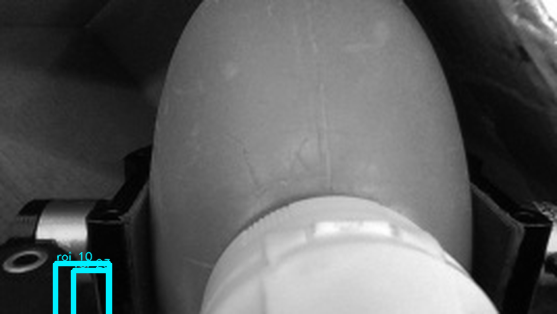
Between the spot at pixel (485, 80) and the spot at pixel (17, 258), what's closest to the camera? the spot at pixel (17, 258)
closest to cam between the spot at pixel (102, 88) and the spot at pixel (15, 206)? the spot at pixel (15, 206)
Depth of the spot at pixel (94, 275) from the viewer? ~7.4 cm
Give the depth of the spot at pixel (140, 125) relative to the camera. ~18.7 cm
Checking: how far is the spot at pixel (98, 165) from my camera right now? ~12.3 cm
